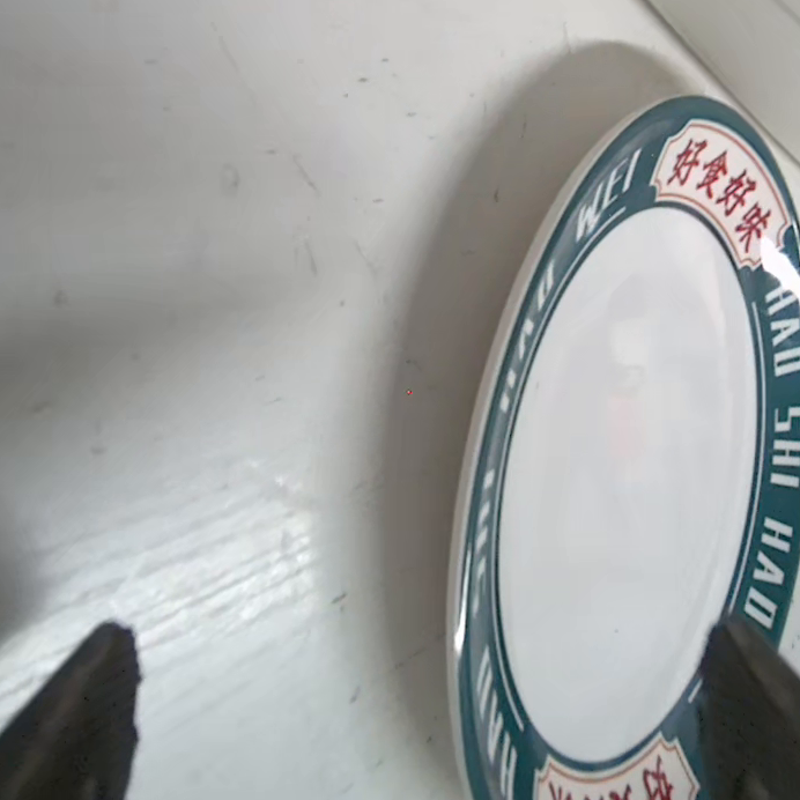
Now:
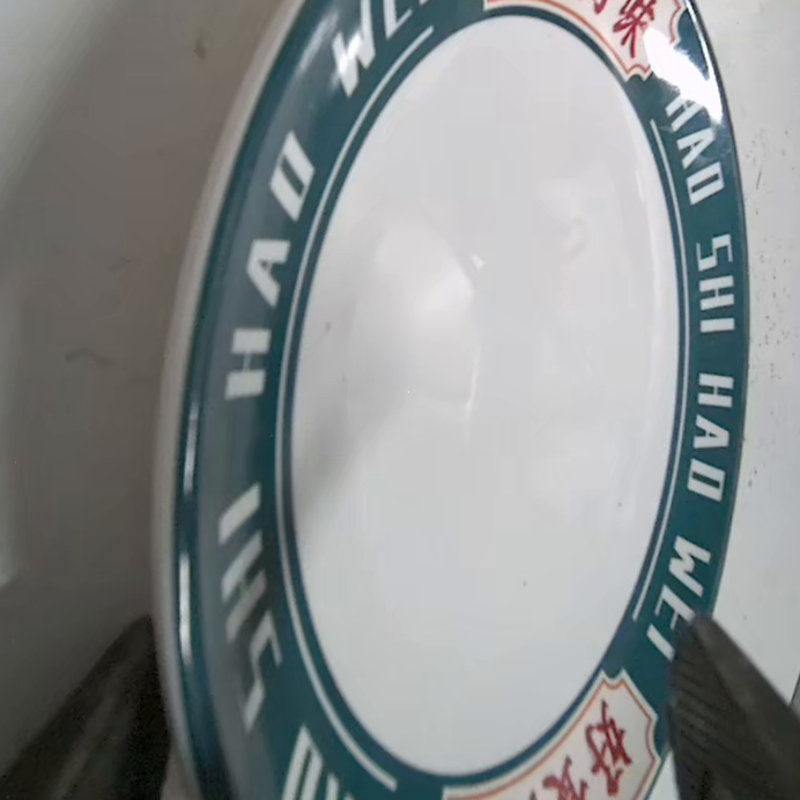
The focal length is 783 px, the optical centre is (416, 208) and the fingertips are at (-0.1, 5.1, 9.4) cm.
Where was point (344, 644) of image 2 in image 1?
[509, 609]
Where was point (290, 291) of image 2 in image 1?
[527, 355]
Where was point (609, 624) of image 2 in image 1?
[669, 698]
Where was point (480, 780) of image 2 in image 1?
[569, 765]
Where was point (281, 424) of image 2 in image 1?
[508, 439]
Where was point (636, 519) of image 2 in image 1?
[700, 619]
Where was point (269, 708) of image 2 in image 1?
[479, 617]
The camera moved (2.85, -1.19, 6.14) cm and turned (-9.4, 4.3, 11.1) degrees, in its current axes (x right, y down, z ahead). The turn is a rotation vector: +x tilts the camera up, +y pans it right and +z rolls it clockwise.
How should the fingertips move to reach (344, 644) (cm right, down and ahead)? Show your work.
Same point in image 1: (509, 609)
Lens distortion: small
Corrected for the turn = (509, 609) rotated by (9.4, -4.3, -11.1) degrees = (504, 439)
Shift in y = 439 - 644 = -205 px
Pixels from centre = 439 - 208 = 231 px
Depth = (focal length × move down - pixels from centre × move ahead) / shift = (783 × (-1.19) - 231 × 6.14) / (-205) = (-931.77 - 1418.34) / (-205) = -2350.11 / (-205) = 11.5 cm
Right of the camera ≈ -1.1 cm
Down from the camera ≈ 6.0 cm
From the fingertips = (right, down, depth) - fingertips = (-1.1, 6.0, 11.5) - (-0.1, 5.1, 9.4) = (-1.0, 0.9, 2.1) cm
Is that point where the fingertips would close? maybe
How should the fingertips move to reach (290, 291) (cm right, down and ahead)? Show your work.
Same point in image 1: (527, 355)
Lens distortion: small
Corrected for the turn = (527, 355) rotated by (9.4, -4.3, -11.1) degrees = (480, 207)
Shift in x = 480 - 290 = 190 px
Pixels from centre = 480 - 416 = 64 px
Depth = (focal length × move right - pixels from centre × move ahead) / shift = (783 × 2.85 - 64 × 6.14) / 190 = (2231.55 - 392.96) / 190 = 1838.59 / 190 = 9.7 cm
Right of the camera = (x - centre x) × depth / focal length = (290 - 416) × 9.7 / 783 = -1.6 cm
Down from the camera = (y - centre y) × depth / focal length = (291 - 208) × 9.7 / 783 = 1.0 cm
From the fingertips = (right, down, depth) - fingertips = (-1.6, 1.0, 9.7) - (-0.1, 5.1, 9.4) = (-1.5, -4.1, 0.3) cm
Is that point where the fingertips would close? no
